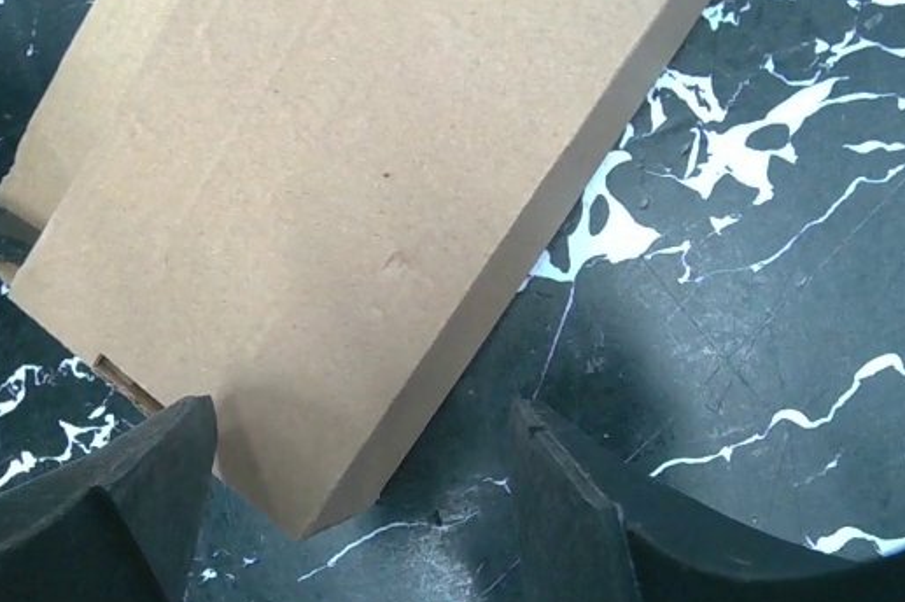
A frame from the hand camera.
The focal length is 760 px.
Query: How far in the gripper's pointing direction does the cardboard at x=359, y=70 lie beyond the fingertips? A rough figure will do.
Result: 2 inches
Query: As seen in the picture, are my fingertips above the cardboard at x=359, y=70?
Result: no
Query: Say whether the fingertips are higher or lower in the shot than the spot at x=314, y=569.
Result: higher
